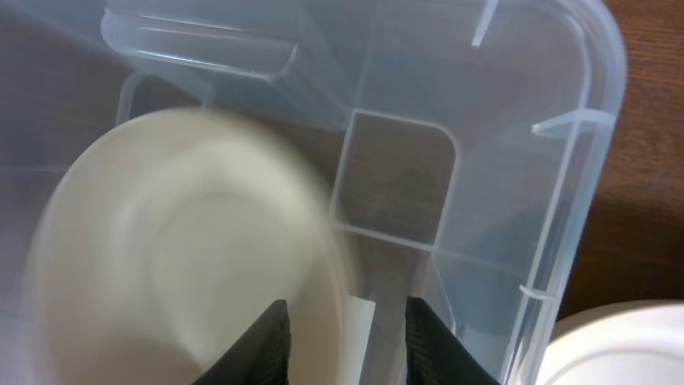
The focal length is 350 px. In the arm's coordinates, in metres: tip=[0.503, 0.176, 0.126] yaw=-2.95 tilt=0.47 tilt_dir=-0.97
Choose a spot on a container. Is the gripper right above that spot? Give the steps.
Container: at (445, 99)
Going straight down, the gripper lands at: (379, 246)
Gap right in the image: about 0.039 m
Gap up in the image: about 0.091 m
Image right, in the arm's axes = (cos(yaw), sin(yaw)) = (cos(-2.95), sin(-2.95)) = (-0.982, -0.190)
Image up, in the arm's axes = (-sin(yaw), cos(yaw)) = (0.190, -0.982)
Move = gap right * image right + gap up * image up = 0.039 * (-0.982, -0.190) + 0.091 * (0.190, -0.982) = (-0.021, -0.097) m
Goal = tip + move = (0.503, 0.176) + (-0.021, -0.097) = (0.482, 0.079) m
Distance to move = sqrt((-0.021)^2 + (-0.097)^2) = 0.099 m
Lined up (within 0.02 m)? 0.099 >= 0.02, so no
